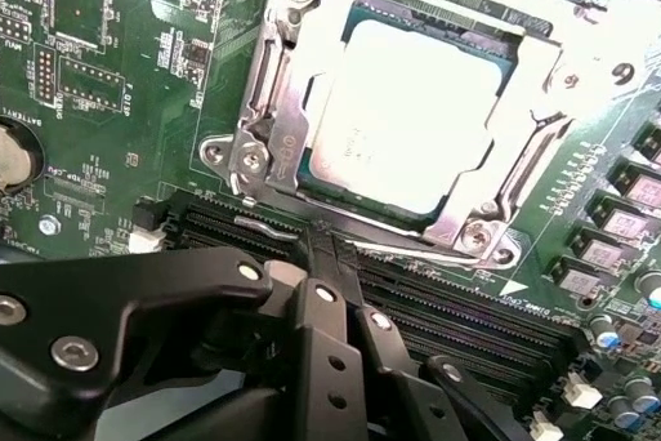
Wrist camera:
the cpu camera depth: 13 cm.
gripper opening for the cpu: 4 cm.
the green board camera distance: 15 cm.
